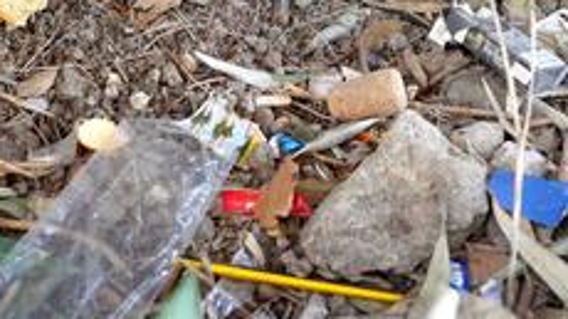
Length of the straight line joining the yellow plastic straw near (x=295, y=283) and the large rock near (x=398, y=204)? Roughly is fine. Say it as you would aloud.
Answer: eight centimetres
Length of the straight line joining the spot at (x=139, y=60) and the spot at (x=159, y=13)? Roughly is fine. Say it as you would aloud.
Answer: five centimetres
Length of the straight line joining the spot at (x=312, y=132) and the dry grass blade near (x=551, y=273)? Roughly is fine. Say it as you would aloud.
Answer: nineteen centimetres
Of the spot at (x=159, y=13) and the dry grass blade near (x=551, y=273), which sits deeper in the scene?
Answer: the spot at (x=159, y=13)
What's the camera's distance to the spot at (x=139, y=60)? Roughly is fine. Say it as you would aloud.
Answer: one hundred twenty-three centimetres
